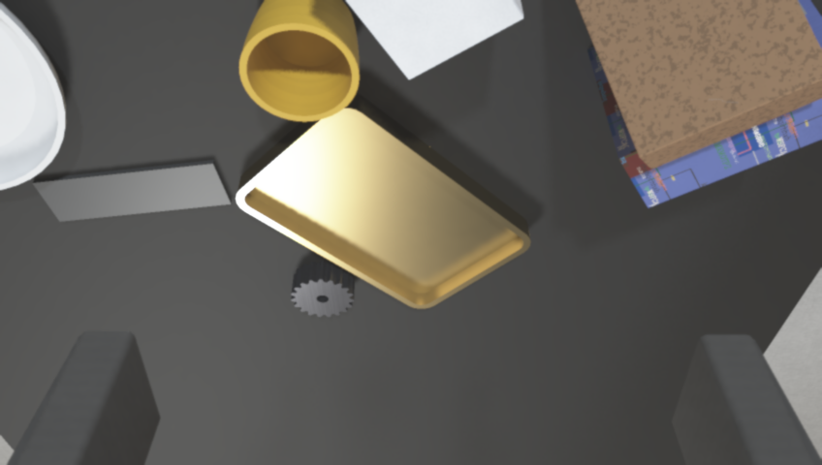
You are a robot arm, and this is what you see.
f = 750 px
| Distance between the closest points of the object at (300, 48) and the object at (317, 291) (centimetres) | 14.1 cm |
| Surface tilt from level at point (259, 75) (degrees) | 87 degrees |
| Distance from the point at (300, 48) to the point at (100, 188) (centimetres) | 14.8 cm |
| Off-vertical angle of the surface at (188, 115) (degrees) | 90 degrees |
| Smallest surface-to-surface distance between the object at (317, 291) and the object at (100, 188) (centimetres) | 6.7 cm |
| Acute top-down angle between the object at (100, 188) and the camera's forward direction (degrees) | 83 degrees |
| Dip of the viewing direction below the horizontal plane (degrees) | 42 degrees |
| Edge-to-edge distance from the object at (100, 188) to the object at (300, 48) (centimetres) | 7.6 cm |
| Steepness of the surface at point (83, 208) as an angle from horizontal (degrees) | 0 degrees |
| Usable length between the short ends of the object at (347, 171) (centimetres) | 14.1 cm |
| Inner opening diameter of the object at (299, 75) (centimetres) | 4.4 cm |
